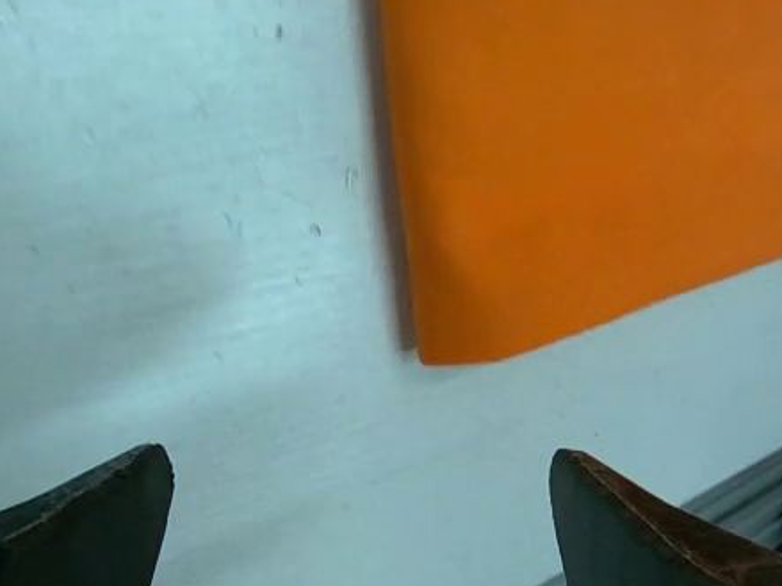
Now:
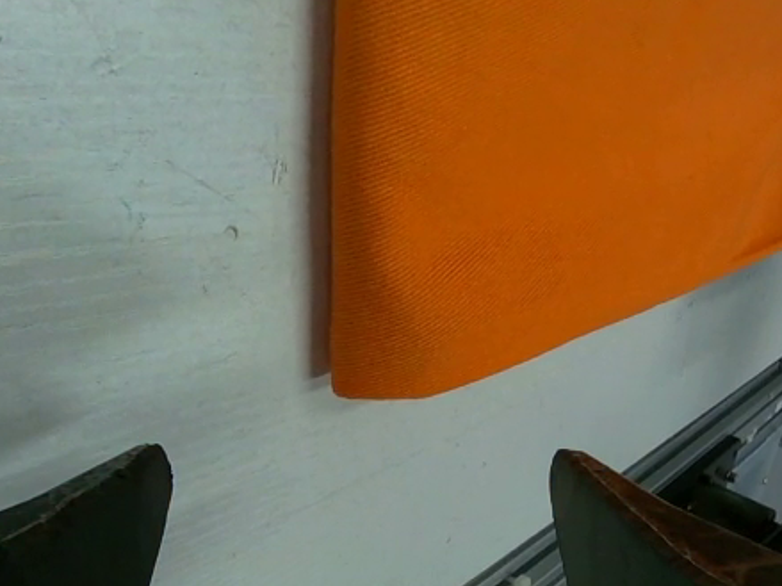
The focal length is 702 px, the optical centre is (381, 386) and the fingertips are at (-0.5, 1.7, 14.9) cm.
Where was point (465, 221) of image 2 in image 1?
[521, 200]
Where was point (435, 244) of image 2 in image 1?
[492, 223]
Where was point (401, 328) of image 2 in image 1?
[464, 299]
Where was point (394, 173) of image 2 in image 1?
[443, 166]
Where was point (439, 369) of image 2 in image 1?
[508, 334]
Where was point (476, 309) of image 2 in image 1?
[542, 277]
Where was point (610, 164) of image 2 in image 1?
[680, 133]
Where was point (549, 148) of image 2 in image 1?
[604, 126]
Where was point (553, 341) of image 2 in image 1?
[632, 304]
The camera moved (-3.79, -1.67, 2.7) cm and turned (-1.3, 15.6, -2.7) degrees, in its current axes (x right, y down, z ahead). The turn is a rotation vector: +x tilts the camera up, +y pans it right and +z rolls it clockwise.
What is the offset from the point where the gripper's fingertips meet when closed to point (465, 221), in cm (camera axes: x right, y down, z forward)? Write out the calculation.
Match in image 1: (521, 200)
Lens distortion: small
Corrected for the turn = (521, 200) rotated by (1.3, -15.6, 2.7) degrees = (337, 189)
Disparity in x = 337 - 465 = -128 px
Pixels from centre = 337 - 381 = -44 px
Depth = (focal length × move right - pixels from centre × move ahead) / disparity = (702 × (-3.79) - (-44) × 2.7) / (-128) = (-2660.58 - (-118.8)) / (-128) = -2541.78 / (-128) = 19.9 cm
Right of the camera = (x - centre x) × depth / focal length = (465 - 381) × 19.9 / 702 = 2.4 cm
Down from the camera = (y - centre y) × depth / focal length = (221 - 386) × 19.9 / 702 = -4.7 cm
From the fingertips = (right, down, depth) - fingertips = (2.4, -4.7, 19.9) - (-0.5, 1.7, 14.9) = (2.9, -6.4, 5.0) cm
If I closed now, would that point be between the fingertips? no
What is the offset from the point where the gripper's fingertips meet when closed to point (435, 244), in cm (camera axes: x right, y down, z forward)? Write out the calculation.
Match in image 1: (492, 223)
Lens distortion: small
Corrected for the turn = (492, 223) rotated by (1.3, -15.6, 2.7) degrees = (308, 208)
Disparity in x = 308 - 435 = -127 px
Pixels from centre = 308 - 381 = -73 px
Depth = (focal length × move right - pixels from centre × move ahead) / disparity = (702 × (-3.79) - (-73) × 2.7) / (-127) = (-2660.58 - (-197.1)) / (-127) = -2463.48 / (-127) = 19.4 cm
Right of the camera = (x - centre x) × depth / focal length = (435 - 381) × 19.4 / 702 = 1.5 cm
Down from the camera = (y - centre y) × depth / focal length = (244 - 386) × 19.4 / 702 = -3.9 cm
From the fingertips = (right, down, depth) - fingertips = (1.5, -3.9, 19.4) - (-0.5, 1.7, 14.9) = (2.0, -5.6, 4.5) cm
If I closed now, would that point be between the fingertips? no
